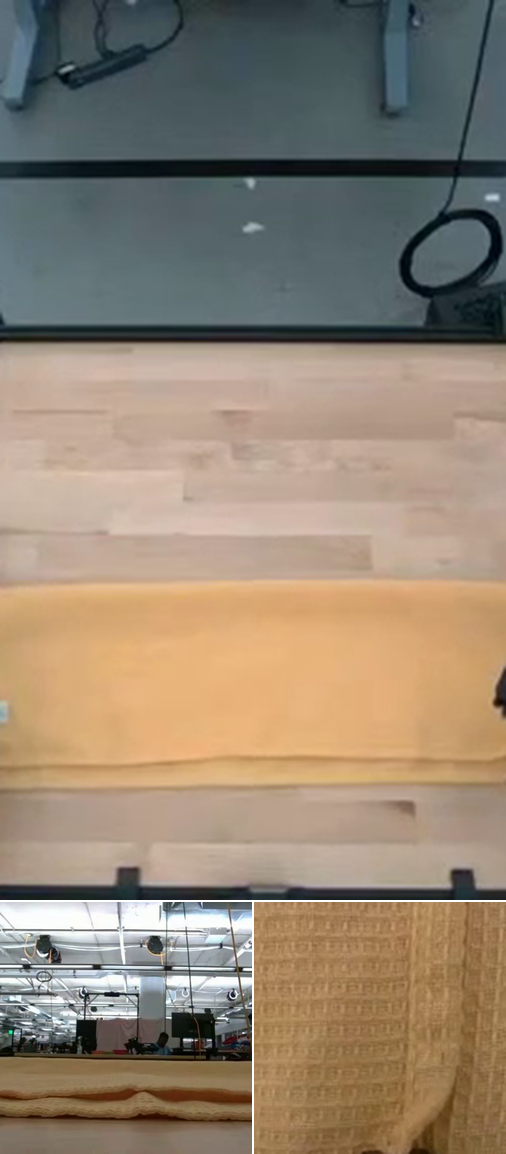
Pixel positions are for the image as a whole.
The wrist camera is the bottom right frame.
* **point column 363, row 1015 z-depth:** 5 inches
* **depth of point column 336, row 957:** 5 inches
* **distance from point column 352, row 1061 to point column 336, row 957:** 1 inch
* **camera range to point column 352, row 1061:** 4 inches
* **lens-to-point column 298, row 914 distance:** 5 inches
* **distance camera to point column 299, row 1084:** 4 inches
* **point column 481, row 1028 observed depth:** 4 inches
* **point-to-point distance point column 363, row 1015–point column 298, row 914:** 1 inch
